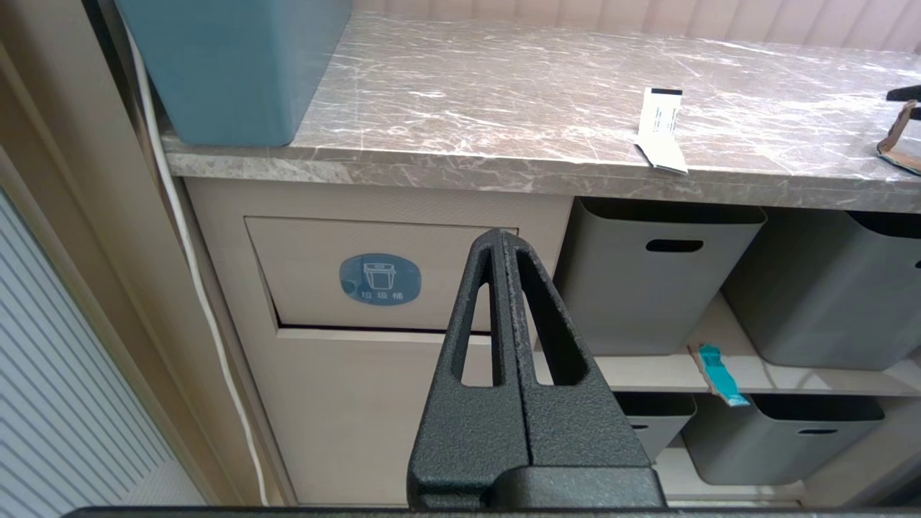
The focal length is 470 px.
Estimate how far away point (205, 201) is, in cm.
49.5
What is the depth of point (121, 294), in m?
0.505
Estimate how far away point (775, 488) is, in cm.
107.9
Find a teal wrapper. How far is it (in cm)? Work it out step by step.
Location: (716, 363)
Edges: (701, 345), (735, 407)
Span in the image = √((735 - 701)² + (407 - 345)²) = 71 px
Physical span ≈ 11.7 cm
Distance = focal length · physical span / span in the image = 470 · 11.7 / 71 = 77.5 cm
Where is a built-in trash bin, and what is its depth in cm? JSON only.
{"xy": [380, 278], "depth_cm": 59.6}
